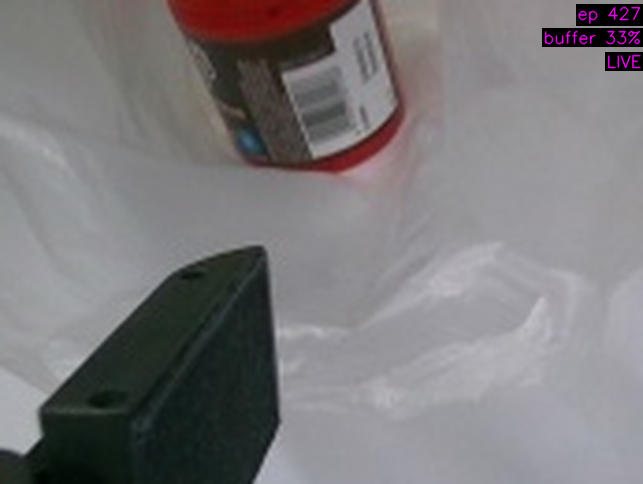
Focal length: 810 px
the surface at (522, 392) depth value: 0.212 m
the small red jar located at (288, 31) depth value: 0.256 m
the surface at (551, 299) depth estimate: 0.229 m
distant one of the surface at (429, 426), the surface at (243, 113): The surface at (243, 113)
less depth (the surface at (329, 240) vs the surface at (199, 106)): The surface at (329, 240)
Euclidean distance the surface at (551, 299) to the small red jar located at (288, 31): 0.115 m
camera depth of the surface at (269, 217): 0.282 m
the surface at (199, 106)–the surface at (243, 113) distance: 0.043 m
